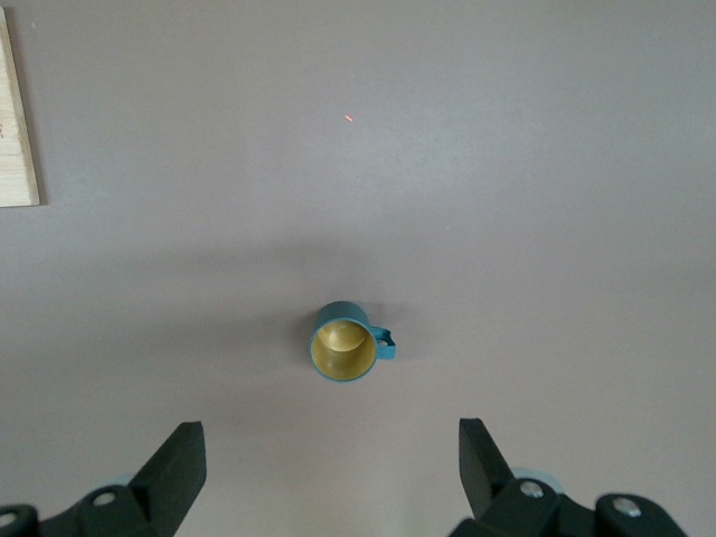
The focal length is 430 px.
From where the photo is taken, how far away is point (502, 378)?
2.070 feet

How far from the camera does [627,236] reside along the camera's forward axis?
0.600 metres

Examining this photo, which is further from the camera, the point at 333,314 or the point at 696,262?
the point at 696,262

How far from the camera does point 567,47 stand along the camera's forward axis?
1.817ft

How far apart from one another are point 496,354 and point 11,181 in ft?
2.242

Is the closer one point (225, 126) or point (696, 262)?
point (225, 126)

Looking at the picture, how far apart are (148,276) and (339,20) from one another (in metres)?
0.418

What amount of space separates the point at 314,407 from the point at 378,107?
42.6cm

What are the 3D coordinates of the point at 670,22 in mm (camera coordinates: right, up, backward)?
(399, 318, -553)

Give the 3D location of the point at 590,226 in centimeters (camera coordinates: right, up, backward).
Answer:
(31.8, 6.1, -59.6)

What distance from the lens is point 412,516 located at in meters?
0.666

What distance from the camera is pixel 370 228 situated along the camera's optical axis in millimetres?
587

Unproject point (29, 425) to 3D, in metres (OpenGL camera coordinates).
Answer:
(-0.477, -0.224, -0.617)

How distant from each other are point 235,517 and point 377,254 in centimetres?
45.7

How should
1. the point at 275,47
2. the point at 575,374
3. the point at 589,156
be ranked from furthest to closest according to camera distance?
the point at 575,374 → the point at 589,156 → the point at 275,47

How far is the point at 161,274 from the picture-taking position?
58.7 centimetres

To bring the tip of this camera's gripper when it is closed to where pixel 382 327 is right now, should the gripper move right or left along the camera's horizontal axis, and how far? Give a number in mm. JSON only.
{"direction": "right", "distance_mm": 41}

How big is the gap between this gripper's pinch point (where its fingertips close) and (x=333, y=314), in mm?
396

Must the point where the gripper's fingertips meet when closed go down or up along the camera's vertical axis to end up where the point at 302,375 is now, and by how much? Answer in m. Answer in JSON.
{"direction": "down", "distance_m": 0.091}

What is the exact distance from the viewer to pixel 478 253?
23.52 inches

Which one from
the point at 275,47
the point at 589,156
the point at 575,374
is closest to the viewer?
the point at 275,47

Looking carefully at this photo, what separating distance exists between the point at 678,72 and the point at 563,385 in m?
0.452

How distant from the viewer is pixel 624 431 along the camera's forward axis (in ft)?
2.140

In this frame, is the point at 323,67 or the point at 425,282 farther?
the point at 425,282

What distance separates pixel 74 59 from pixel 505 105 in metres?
0.550

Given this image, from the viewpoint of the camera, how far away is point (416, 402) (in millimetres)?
633

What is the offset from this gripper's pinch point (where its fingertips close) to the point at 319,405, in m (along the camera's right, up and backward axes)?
(-0.049, -0.137, -0.465)
